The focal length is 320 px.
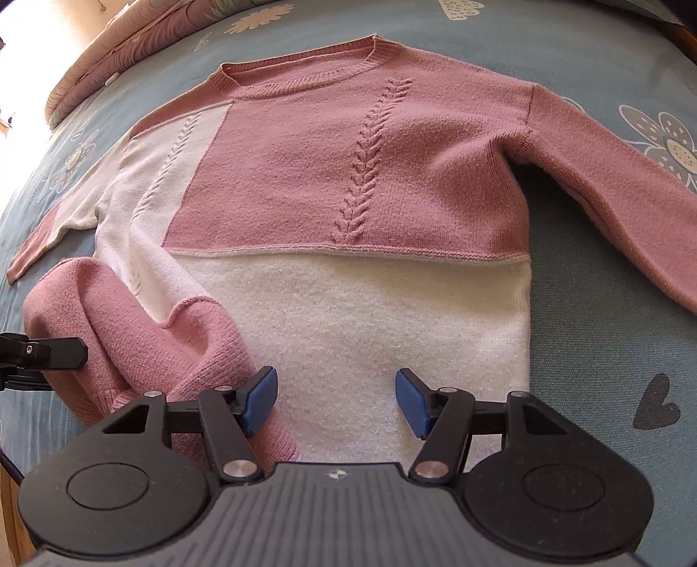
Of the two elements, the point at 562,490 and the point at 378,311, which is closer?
the point at 562,490

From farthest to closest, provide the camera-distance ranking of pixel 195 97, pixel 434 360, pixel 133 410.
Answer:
pixel 195 97 > pixel 434 360 > pixel 133 410

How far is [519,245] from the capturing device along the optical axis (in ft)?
0.52

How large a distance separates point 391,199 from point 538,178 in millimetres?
105

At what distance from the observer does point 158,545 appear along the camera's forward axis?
34 mm

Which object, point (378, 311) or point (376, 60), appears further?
point (376, 60)

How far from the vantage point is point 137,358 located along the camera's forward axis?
129 millimetres

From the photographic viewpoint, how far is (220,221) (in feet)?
0.79

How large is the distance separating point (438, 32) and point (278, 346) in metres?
0.40

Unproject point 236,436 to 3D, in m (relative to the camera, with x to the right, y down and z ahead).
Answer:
(-0.024, 0.032, 0.068)

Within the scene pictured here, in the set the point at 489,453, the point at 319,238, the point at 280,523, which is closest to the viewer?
the point at 280,523

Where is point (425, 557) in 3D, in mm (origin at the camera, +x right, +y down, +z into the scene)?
(13, 38, 36)

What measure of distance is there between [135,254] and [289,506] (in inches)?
10.78

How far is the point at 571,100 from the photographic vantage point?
20.0 cm

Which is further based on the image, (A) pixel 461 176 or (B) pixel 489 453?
(A) pixel 461 176

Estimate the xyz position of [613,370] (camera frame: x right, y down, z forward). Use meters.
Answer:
(0.153, 0.039, 0.129)

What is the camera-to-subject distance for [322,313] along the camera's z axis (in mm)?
185

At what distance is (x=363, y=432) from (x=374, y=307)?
0.07 m

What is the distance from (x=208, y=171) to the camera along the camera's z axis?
0.27 m

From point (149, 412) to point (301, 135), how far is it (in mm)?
245

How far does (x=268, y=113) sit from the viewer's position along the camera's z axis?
0.28 meters

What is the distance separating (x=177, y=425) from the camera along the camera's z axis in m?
0.08

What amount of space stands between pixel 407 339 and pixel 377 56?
0.955ft
